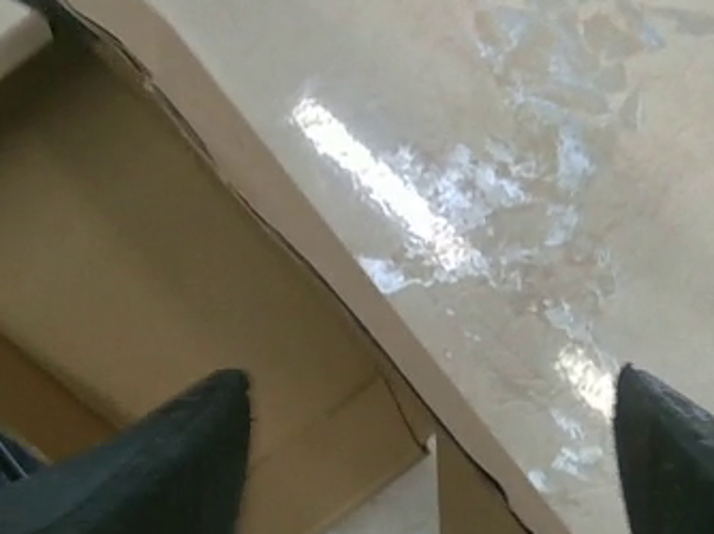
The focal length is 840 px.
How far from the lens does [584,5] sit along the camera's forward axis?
0.397 m

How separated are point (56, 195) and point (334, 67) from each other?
19.2 cm

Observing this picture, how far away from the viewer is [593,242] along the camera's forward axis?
36.5 cm

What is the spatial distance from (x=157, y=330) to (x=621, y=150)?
0.716 ft

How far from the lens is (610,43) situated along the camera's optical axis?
0.389 meters

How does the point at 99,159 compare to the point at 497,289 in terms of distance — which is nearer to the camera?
the point at 99,159

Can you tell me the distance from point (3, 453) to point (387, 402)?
0.190m

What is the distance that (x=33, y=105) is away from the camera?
0.238 meters

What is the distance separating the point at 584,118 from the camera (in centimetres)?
38.2

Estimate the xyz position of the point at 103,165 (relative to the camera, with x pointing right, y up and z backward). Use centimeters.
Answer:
(-7.3, 2.9, -25.3)

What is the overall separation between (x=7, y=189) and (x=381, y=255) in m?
0.174

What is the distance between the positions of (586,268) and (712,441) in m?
0.269

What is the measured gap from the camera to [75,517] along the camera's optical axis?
0.270ft

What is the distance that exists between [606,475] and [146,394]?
0.605 feet

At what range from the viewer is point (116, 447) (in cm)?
10.4

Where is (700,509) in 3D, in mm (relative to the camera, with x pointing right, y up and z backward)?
(40, -28, -94)

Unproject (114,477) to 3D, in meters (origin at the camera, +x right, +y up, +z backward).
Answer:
(-0.026, -0.023, -0.094)

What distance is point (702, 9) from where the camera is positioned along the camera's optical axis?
38.5cm

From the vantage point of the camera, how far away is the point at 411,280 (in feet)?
1.235

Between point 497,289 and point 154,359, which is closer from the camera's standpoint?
point 154,359

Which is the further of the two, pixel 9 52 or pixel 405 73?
pixel 405 73

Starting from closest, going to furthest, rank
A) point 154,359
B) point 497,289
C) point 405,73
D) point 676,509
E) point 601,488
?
point 676,509, point 154,359, point 601,488, point 497,289, point 405,73

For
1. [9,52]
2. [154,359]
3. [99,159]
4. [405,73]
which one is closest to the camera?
[9,52]
